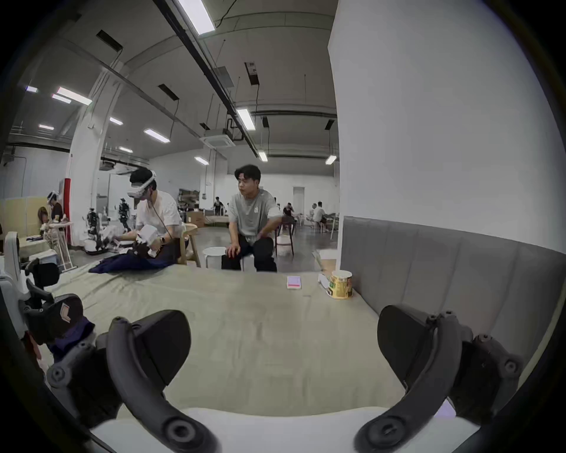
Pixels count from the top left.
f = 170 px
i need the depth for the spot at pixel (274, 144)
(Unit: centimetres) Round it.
814 centimetres.
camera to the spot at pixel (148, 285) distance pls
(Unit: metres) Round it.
0.67 metres.
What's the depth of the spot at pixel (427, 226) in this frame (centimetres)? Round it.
36 centimetres.
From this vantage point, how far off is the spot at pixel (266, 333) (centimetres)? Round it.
48 centimetres.
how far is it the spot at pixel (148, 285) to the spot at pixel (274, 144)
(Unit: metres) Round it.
8.81 metres.
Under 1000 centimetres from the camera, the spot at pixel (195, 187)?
Yes.
